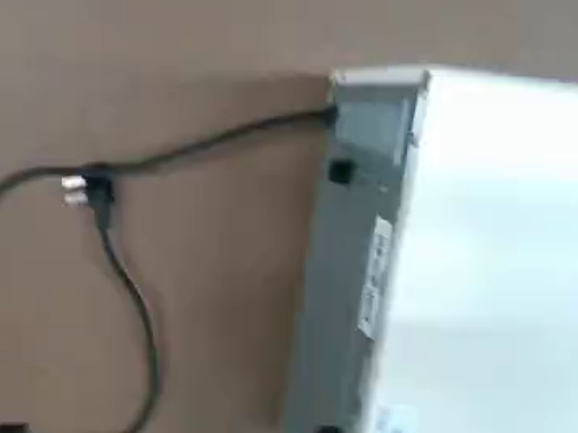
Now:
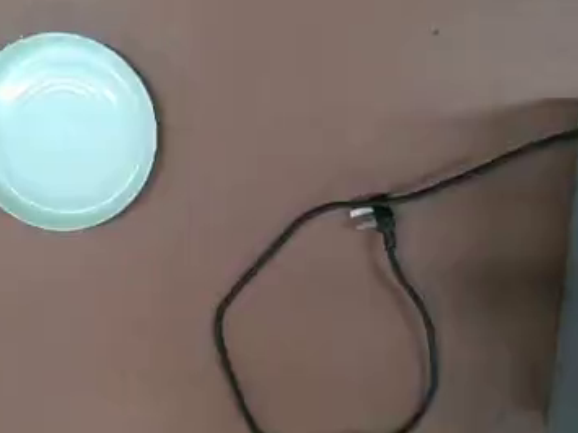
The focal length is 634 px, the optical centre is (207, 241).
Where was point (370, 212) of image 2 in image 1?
[83, 183]
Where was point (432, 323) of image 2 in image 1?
[156, 321]
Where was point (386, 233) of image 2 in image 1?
[99, 210]
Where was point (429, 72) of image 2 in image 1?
[163, 25]
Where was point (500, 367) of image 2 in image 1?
[232, 377]
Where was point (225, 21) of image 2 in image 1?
out of view
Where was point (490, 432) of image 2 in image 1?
out of view
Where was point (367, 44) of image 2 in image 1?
out of view
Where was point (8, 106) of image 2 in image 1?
out of view
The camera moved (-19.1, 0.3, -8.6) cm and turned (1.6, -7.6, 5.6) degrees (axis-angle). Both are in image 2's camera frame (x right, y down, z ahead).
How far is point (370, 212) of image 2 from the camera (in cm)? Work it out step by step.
In image 1: (83, 183)
Lens distortion: small
Without the rotation = (83, 183) rotated by (-1.6, 7.6, -5.6) degrees = (165, 210)
Parallax in x = 165 − 370 = -205 px
Pixels from centre = 165 − 207 = -42 px
Depth = (focal length × move right − pixels from centre × move ahead) ÷ parallax = (634 × (-19.1) − (-42) × (-8.6)) ÷ (-205) = (-12109.4 − 361.2) ÷ (-205) = -12470.6 ÷ (-205) = 60.8 cm
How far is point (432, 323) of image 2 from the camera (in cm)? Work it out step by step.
In image 1: (156, 321)
Lens distortion: small
Without the rotation = (156, 321) rotated by (-1.6, 7.6, -5.6) degrees = (249, 339)
Parallax in x = 249 − 432 = -183 px
Pixels from centre = 249 − 207 = 42 px
Depth = (focal length × move right − pixels from centre × move ahead) ÷ parallax = (634 × (-19.1) − 42 × (-8.6)) ÷ (-183) = (-12109.4 − (-361.2)) ÷ (-183) = -11748.2 ÷ (-183) = 64.2 cm
